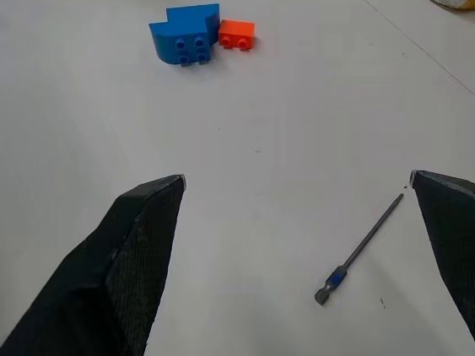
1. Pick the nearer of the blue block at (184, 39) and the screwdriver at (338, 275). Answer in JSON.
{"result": "screwdriver"}
